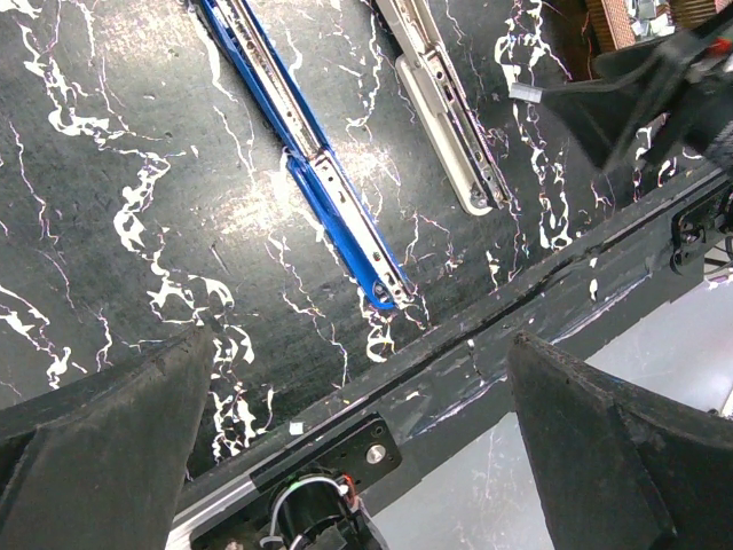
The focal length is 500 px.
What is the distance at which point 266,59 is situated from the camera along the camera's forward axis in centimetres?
30.8

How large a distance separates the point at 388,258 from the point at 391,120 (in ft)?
0.348

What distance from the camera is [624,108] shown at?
31.6 cm

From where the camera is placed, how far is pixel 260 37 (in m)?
0.301

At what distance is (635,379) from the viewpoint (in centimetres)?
63.9

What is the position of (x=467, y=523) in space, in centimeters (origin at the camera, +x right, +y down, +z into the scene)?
(11.9, 29.1, 57.6)

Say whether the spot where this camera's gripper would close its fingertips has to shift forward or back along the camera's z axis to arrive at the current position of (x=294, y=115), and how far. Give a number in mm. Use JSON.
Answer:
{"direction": "forward", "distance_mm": 180}

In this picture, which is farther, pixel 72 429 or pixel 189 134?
pixel 189 134

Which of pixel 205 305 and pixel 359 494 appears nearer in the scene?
pixel 205 305

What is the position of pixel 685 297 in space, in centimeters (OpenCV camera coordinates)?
(41.0, 2.9, 63.0)

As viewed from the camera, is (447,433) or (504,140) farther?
(447,433)

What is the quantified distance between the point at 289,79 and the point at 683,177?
47.8cm

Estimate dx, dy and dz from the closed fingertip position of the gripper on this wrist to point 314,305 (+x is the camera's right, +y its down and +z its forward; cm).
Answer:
(-3.9, 0.6, 25.4)

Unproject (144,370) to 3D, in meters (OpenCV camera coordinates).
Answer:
(-0.048, 0.021, 0.106)

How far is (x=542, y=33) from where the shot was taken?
1.374 feet

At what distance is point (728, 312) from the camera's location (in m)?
0.690

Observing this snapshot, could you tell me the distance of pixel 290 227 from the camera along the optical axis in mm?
374

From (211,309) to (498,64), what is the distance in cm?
30.4

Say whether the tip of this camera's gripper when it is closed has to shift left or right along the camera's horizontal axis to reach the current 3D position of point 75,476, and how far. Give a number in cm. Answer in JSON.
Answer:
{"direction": "left", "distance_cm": 4.5}

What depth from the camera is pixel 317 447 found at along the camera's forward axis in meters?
0.455

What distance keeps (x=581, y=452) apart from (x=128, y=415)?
0.091 m

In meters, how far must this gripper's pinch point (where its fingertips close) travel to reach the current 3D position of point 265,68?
0.228

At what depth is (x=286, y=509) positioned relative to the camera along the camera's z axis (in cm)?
41.6

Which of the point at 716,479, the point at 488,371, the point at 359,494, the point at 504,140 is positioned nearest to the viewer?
the point at 716,479

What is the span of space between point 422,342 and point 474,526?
0.276 meters

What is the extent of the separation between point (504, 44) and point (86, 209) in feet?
1.115

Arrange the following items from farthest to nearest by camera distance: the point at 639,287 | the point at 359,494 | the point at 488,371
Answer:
1. the point at 639,287
2. the point at 488,371
3. the point at 359,494
